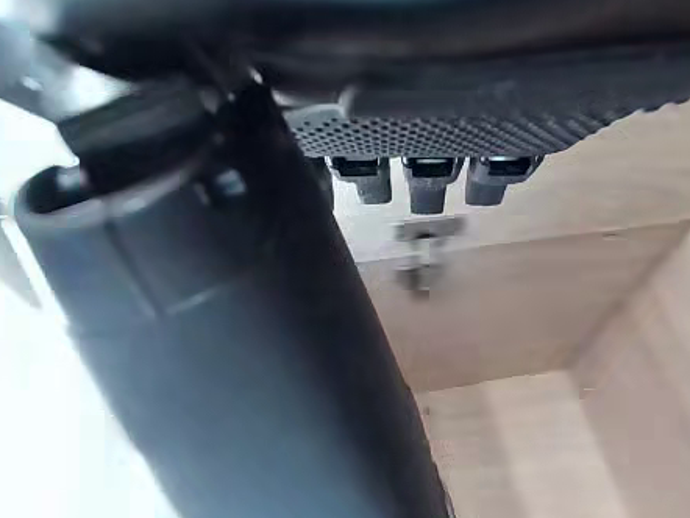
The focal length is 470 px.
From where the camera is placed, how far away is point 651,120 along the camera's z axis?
33.6 centimetres

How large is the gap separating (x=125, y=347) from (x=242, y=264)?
1.6cm

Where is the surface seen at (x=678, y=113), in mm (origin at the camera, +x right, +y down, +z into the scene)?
(248, -109, 335)

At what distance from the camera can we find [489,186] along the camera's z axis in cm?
13.5

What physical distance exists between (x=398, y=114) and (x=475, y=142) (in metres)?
0.027

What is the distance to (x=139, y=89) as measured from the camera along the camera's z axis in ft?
0.164

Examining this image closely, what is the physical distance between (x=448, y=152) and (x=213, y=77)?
51mm

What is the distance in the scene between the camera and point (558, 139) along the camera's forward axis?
0.252ft

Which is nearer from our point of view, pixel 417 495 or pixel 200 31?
pixel 200 31

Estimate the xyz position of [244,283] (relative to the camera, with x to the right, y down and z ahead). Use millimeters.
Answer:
(-11, 3, 52)

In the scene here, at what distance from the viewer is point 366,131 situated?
0.240ft

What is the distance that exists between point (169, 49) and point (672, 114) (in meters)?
0.397

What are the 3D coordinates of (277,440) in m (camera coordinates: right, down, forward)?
(-0.008, 0.022, 0.057)

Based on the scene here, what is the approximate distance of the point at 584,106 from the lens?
0.058 m

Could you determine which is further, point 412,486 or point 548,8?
point 412,486

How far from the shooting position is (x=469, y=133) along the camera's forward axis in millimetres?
79

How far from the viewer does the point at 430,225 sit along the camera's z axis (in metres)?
0.375

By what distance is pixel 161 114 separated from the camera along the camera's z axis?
0.163 ft
